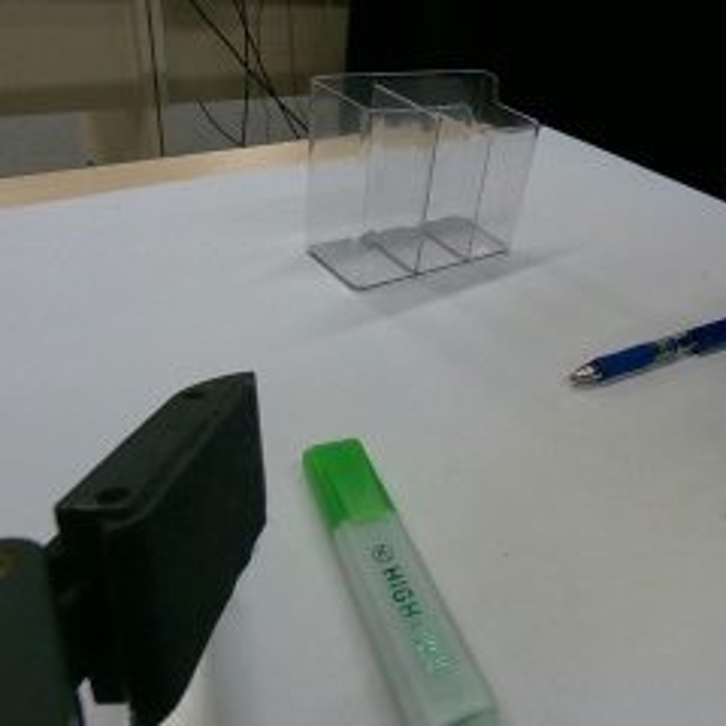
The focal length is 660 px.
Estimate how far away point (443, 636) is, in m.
0.20
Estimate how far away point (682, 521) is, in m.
0.27
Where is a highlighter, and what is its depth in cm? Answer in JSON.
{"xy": [400, 603], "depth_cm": 20.3}
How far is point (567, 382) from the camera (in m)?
0.33
